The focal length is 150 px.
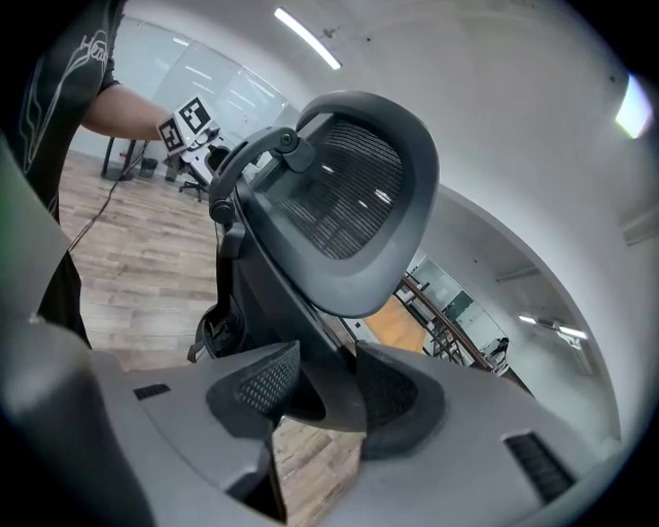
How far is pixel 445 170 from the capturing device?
1.50 metres

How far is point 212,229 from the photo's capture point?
71.88 inches

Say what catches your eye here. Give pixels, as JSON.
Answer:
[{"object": "backrest", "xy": [350, 197]}]

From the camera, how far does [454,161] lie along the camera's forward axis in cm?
143.8

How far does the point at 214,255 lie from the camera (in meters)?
1.51
